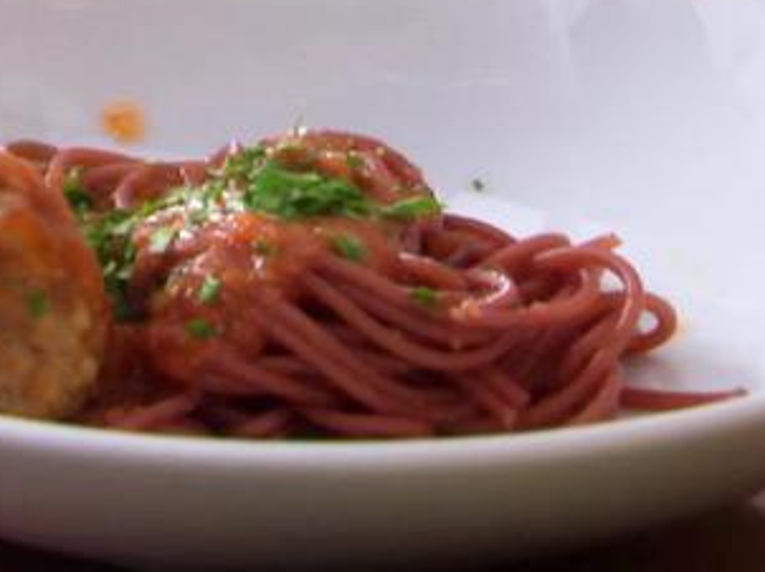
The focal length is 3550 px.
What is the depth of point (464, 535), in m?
0.514
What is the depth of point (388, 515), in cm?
50.7
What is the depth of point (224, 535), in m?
0.512
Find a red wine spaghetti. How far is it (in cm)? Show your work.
Position in the image: (343, 299)
Edge pixels: (8, 148), (733, 391)
Apparent size = √((733 - 8)² + (391 - 148)²) = 765 px
Real size ≈ 12.7 cm
Depth = focal length × real size / apparent size = 3550 × 12.7 / 765 = 58.9 cm
